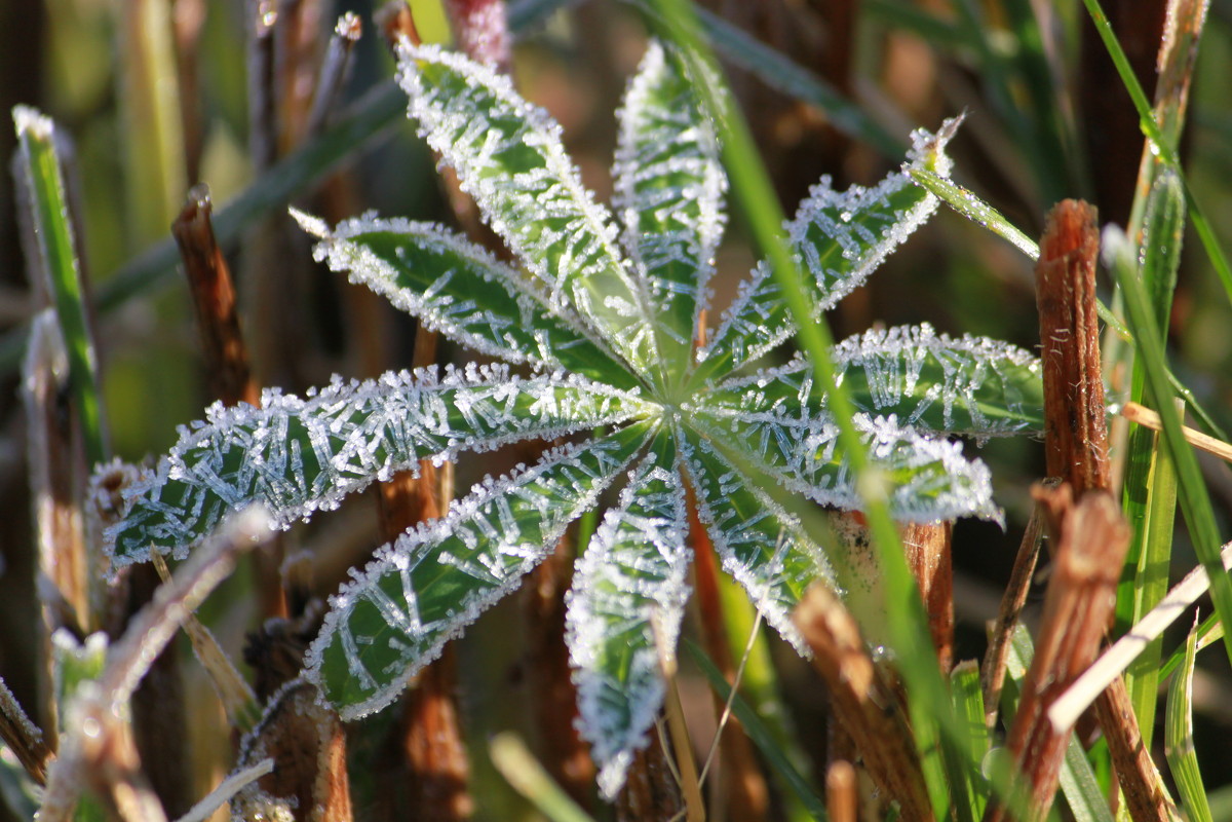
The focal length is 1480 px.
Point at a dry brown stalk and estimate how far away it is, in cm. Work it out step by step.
Position in the image: (1072, 347)
Edge pixels: (1065, 199), (1079, 495)
Size in the image = √((1079 - 1065)² + (495 - 199)²) = 296 px
Real size ≈ 2.3 cm
Distance = focal length · real size / size in the image = 1480 · 2.3 / 296 = 11.5 cm
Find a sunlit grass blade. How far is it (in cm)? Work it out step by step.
Position in the image: (62, 269)
Edge pixels: (25, 106), (101, 461)
Size in the image = √((101 - 25)² + (461 - 106)²) = 363 px
Real size ≈ 3.4 cm
Distance = focal length · real size / size in the image = 1480 · 3.4 / 363 = 13.9 cm
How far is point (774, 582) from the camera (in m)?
0.109
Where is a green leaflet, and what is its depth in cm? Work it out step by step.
Position in the image: (343, 446)
Edge pixels: (106, 535), (634, 399)
Size in the image = √((634 - 106)² + (535 - 399)²) = 545 px
Real size ≈ 4.2 cm
Distance = focal length · real size / size in the image = 1480 · 4.2 / 545 = 11.4 cm
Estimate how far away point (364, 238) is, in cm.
12.2
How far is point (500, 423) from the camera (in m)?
0.116
